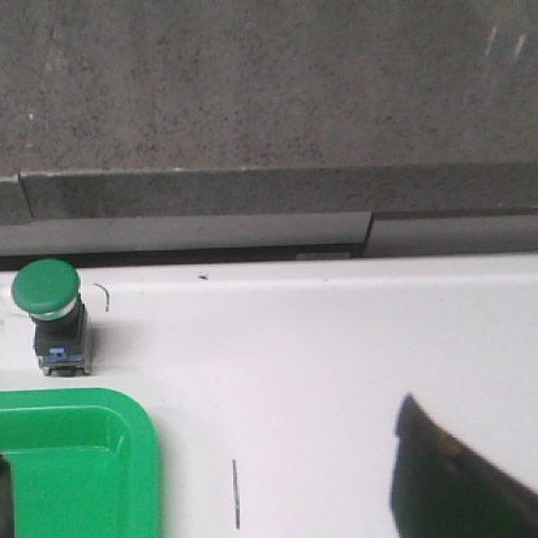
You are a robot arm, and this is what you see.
From the camera's perspective, if the gripper moves sideways to knock the green button at x=44, y=289 aside, is the gripper side farthest from the green button at x=44, y=289 its right or left?
right
In normalised coordinates running from -1 at the left edge to +1 at the right edge, is the green tray at x=81, y=450's horizontal coordinate positive or negative?
negative
